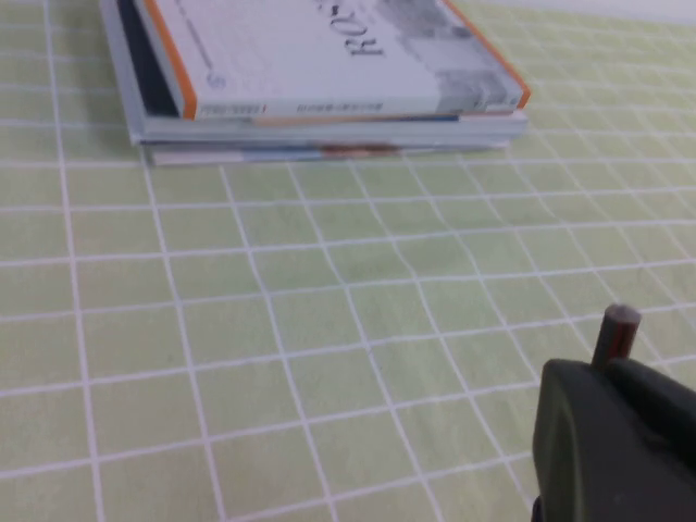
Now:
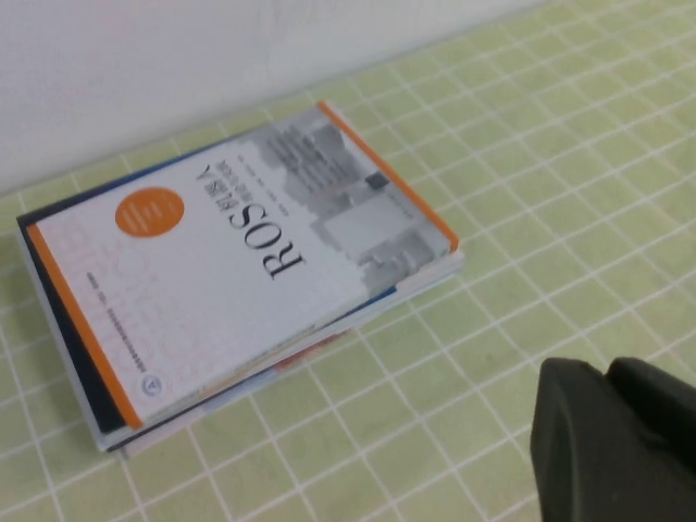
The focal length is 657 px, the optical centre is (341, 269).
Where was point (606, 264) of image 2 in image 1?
[644, 188]
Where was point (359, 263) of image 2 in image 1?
[436, 74]
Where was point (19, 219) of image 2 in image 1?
out of view
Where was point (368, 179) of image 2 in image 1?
[454, 28]
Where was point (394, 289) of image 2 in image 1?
[457, 119]
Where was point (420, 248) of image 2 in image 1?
[495, 85]
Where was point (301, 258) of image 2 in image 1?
[382, 52]
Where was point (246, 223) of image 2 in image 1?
[334, 14]
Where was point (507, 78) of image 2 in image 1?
[571, 46]
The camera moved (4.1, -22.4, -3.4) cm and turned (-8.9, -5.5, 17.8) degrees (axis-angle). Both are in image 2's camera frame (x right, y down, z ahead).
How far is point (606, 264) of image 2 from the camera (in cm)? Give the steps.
Same point in image 1: (644, 188)
Lens distortion: small
Corrected for the turn = (644, 188) rotated by (8.9, 5.5, -17.8) degrees = (679, -33)
Parallax in y = -33 - 264 = -297 px
Pixels from centre = -33 - 269 = -302 px
Depth = (focal length · move down - pixels from centre · move ahead) / parallax = (657 · (-22.4) - (-302) · (-3.4)) / (-297) = (-14716.8 - 1026.8) / (-297) = -15743.6 / (-297) = 53.0 cm
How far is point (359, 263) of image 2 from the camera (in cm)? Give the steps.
Same point in image 1: (436, 74)
Lens distortion: small
Corrected for the turn = (436, 74) rotated by (8.9, 5.5, -17.8) degrees = (422, -78)
Parallax in y = -78 - 263 = -341 px
Pixels from centre = -78 - 269 = -347 px
Depth = (focal length · move down - pixels from centre · move ahead) / parallax = (657 · (-22.4) - (-347) · (-3.4)) / (-341) = (-14716.8 - 1179.8) / (-341) = -15896.6 / (-341) = 46.6 cm
